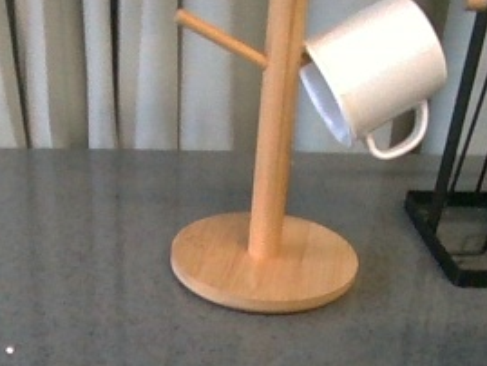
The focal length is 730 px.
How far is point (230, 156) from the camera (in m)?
0.703
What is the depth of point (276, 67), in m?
0.418
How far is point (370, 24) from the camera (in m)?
0.410
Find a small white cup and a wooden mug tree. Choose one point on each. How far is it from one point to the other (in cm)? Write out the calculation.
Small white cup: pixel (375, 67), depth ≈ 40.5 cm
Wooden mug tree: pixel (276, 116), depth ≈ 43.4 cm
Difference across the image ≈ 5.5 cm
Depth difference = 43.4 − 40.5 = 2.9 cm
Total distance = √(difference across the image² + depth difference²) = √(5.5² + 2.9²) = 6.2 cm
